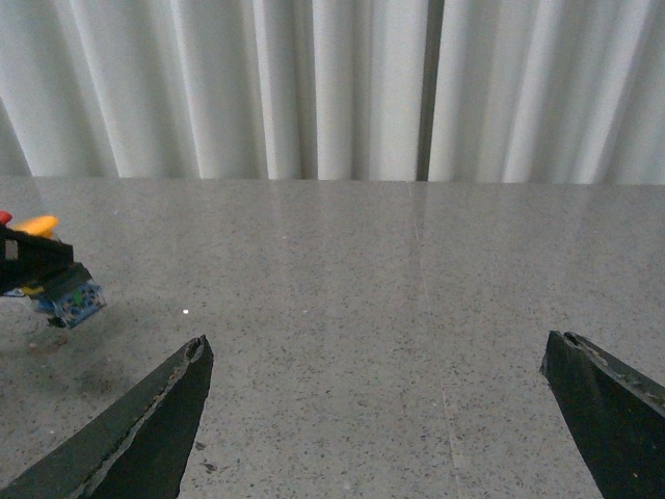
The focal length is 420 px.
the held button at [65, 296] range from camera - 11.4 in
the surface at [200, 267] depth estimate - 17.3 in
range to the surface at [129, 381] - 11.9 in
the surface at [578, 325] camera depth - 13.9 in
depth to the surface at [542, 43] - 22.2 in
